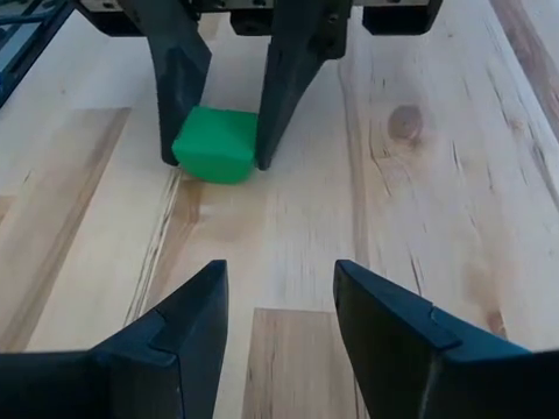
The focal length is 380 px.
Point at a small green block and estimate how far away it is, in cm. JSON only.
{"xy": [213, 147], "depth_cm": 16.9}
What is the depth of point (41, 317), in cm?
15.5
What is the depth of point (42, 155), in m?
0.212
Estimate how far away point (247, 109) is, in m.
0.213
